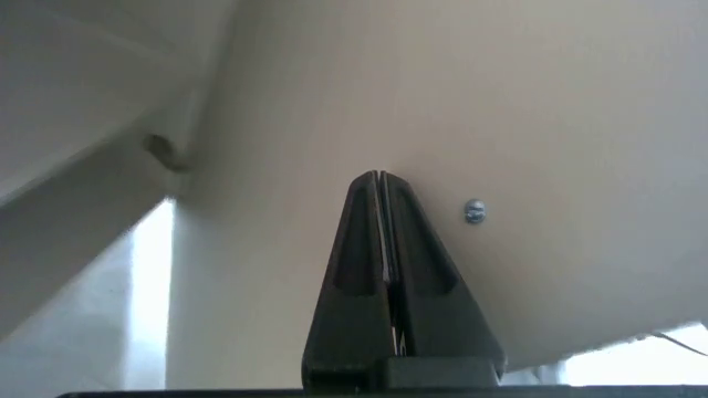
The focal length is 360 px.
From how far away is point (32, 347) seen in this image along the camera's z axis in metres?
0.49

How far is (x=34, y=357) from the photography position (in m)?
0.49

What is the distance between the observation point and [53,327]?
1.694 ft

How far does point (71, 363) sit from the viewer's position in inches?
20.20
